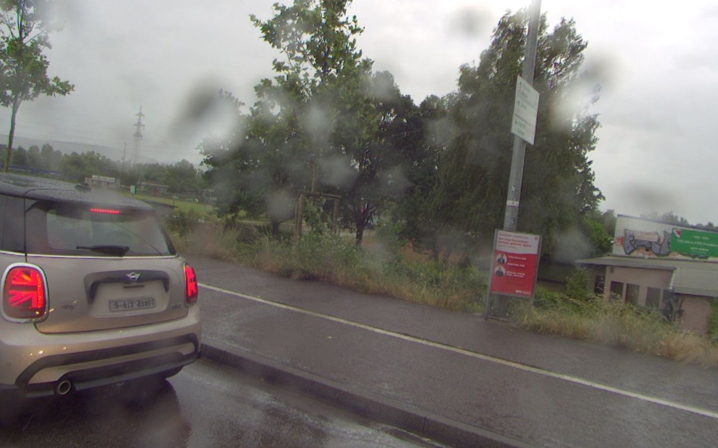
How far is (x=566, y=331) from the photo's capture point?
7.64 m

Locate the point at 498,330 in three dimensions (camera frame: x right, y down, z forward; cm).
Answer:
(186, 136, 754)

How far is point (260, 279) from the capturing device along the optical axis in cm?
914

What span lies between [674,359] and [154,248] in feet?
20.5

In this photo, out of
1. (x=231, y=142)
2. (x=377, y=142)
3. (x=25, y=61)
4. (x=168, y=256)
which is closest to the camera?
(x=168, y=256)

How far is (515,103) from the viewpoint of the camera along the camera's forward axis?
7.41m

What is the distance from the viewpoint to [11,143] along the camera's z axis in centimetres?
1685

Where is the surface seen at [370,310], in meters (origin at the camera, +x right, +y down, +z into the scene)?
(0.16, 1.14, 7.68)

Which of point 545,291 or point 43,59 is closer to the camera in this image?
point 545,291

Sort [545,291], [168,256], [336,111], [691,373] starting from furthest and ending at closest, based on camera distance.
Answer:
[336,111] > [545,291] > [691,373] > [168,256]

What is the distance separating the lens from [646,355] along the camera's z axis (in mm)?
7018

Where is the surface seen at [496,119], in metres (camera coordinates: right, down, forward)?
(7.86, -5.79, 32.02)

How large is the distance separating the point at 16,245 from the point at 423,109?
38.2 metres

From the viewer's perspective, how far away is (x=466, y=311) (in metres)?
8.64

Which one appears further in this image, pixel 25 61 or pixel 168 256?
pixel 25 61

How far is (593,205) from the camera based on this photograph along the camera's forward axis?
51.4 metres

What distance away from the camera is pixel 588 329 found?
759 cm

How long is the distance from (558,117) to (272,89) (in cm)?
2845

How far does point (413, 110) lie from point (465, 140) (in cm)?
813

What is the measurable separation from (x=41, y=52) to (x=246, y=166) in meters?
25.5

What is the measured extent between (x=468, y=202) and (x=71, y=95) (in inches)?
886

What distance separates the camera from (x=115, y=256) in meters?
3.57

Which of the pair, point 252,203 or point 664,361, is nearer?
point 664,361
